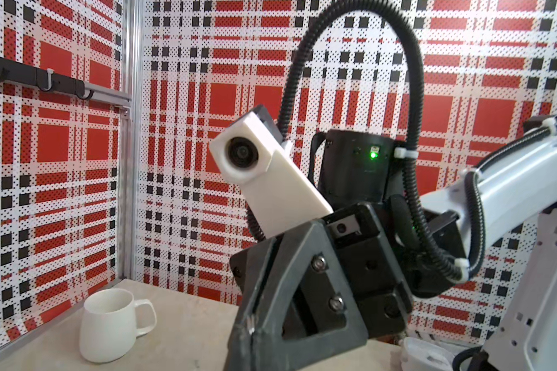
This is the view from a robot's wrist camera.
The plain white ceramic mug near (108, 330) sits 473 mm from the camera.
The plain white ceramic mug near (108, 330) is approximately 129 mm in width.
